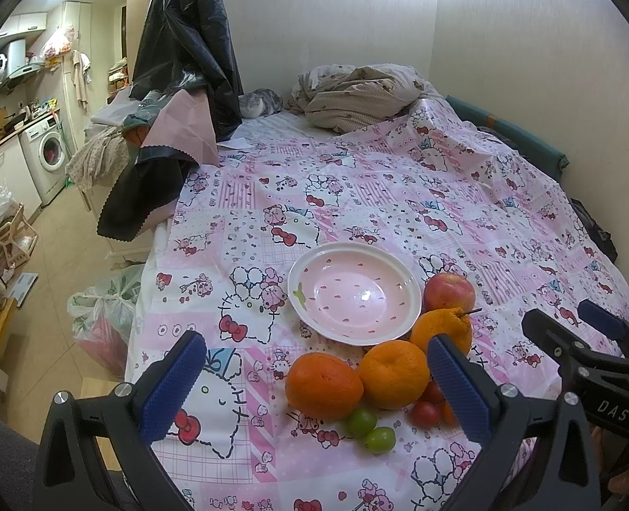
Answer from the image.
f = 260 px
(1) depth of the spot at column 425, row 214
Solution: 550 millimetres
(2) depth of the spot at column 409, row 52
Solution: 1329 millimetres
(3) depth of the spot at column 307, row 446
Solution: 218 millimetres
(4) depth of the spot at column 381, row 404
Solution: 240 millimetres
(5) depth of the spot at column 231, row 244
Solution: 446 millimetres
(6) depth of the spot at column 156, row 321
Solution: 317 millimetres
